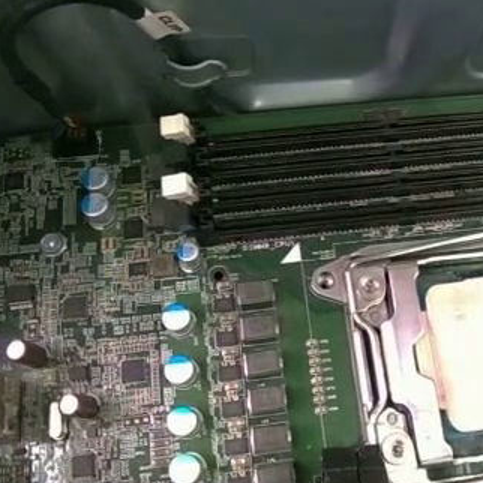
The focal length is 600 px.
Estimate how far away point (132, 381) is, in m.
0.169
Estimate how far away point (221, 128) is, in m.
0.199
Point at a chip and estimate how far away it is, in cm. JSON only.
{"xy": [272, 476], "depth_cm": 15.8}
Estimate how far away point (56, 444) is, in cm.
16.3
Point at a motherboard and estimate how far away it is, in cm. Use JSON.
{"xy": [186, 351], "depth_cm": 17.3}
